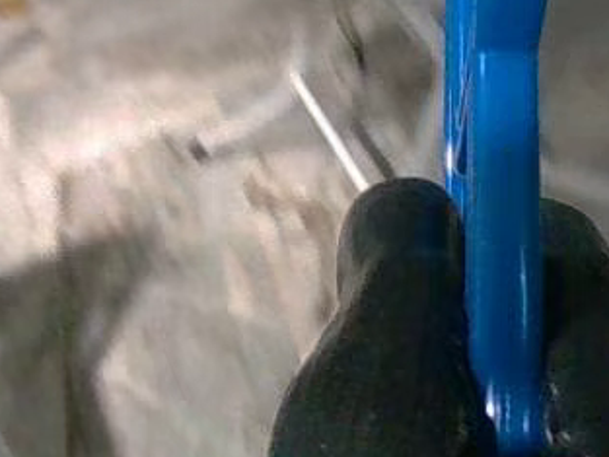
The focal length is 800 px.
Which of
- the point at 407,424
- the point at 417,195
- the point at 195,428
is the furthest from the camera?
the point at 195,428

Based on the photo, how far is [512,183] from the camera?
0.064m

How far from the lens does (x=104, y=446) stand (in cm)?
99.7

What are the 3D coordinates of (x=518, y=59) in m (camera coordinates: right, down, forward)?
(0.018, -0.015, 0.066)

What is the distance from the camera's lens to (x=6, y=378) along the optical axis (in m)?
1.097

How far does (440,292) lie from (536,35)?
0.024m

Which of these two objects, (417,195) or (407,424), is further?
(417,195)

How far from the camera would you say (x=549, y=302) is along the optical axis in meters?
0.065

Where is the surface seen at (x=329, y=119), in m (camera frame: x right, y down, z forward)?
(0.044, -0.178, 1.297)

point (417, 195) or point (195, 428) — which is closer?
point (417, 195)

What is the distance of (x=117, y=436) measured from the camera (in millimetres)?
1000

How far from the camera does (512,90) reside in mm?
65

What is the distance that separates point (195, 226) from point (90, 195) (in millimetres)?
206

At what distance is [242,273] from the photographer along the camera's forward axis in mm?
1120

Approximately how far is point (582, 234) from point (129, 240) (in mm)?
1176

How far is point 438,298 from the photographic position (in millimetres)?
68

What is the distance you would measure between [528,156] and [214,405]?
96.5cm

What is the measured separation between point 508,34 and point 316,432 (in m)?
0.036

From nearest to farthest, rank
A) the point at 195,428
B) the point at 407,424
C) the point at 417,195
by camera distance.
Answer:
the point at 407,424
the point at 417,195
the point at 195,428

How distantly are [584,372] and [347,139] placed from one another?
1.206 meters

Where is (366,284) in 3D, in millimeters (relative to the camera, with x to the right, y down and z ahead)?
(6, 5, 70)

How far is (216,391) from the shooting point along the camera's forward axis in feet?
3.305
